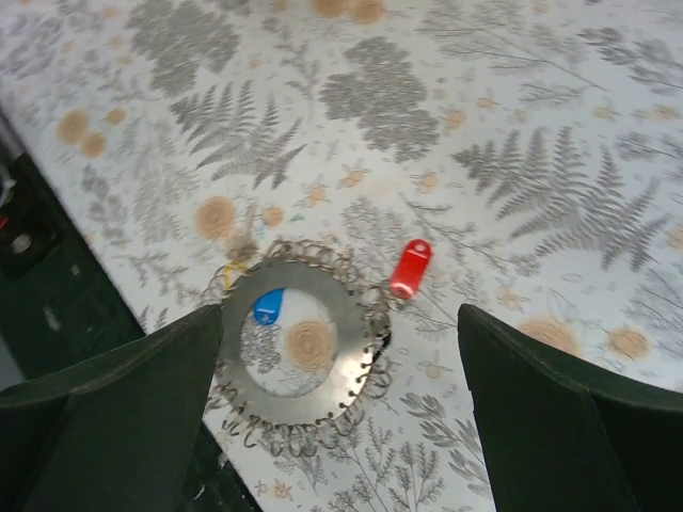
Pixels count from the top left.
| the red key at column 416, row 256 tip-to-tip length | 47 mm |
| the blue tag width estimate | 23 mm |
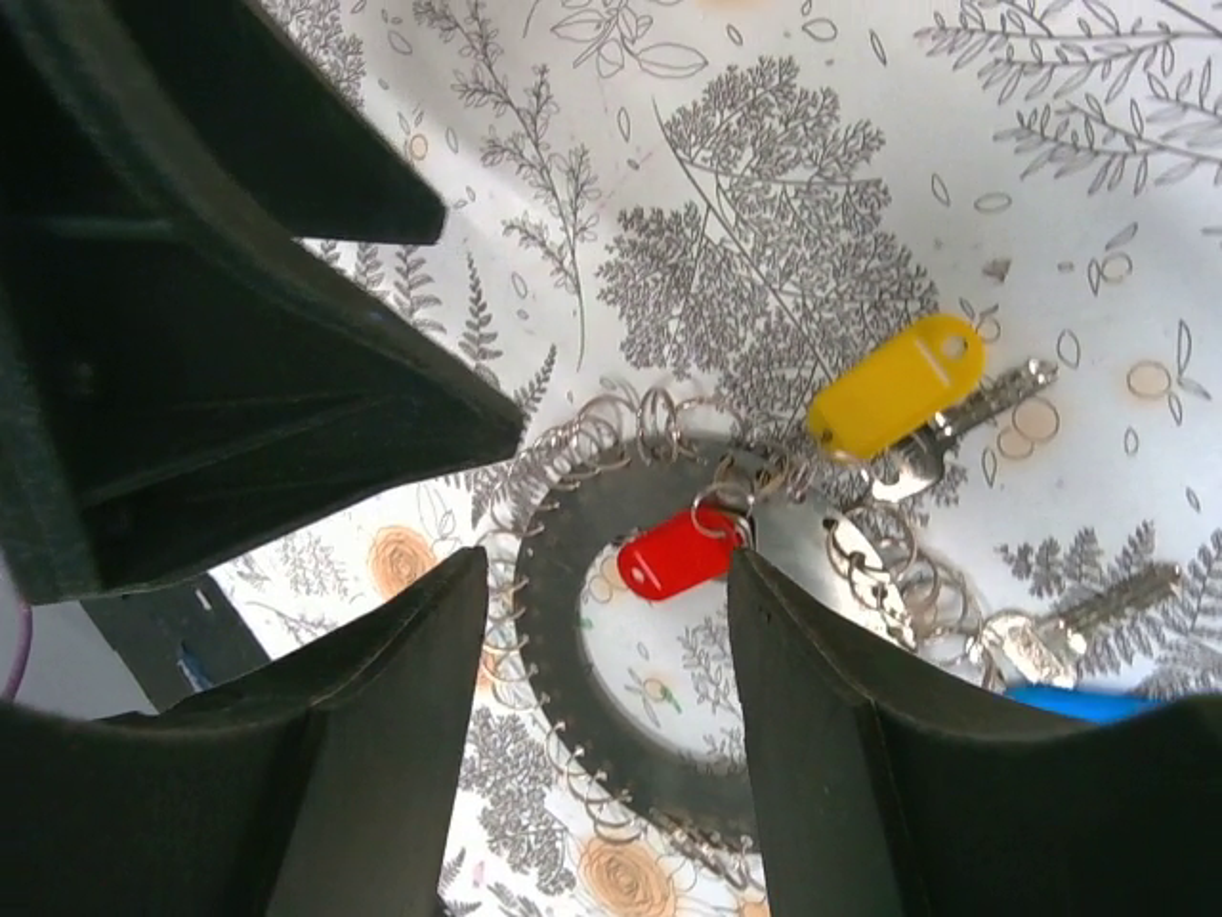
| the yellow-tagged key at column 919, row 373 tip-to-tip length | 46 mm |
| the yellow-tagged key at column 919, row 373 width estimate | 22 mm |
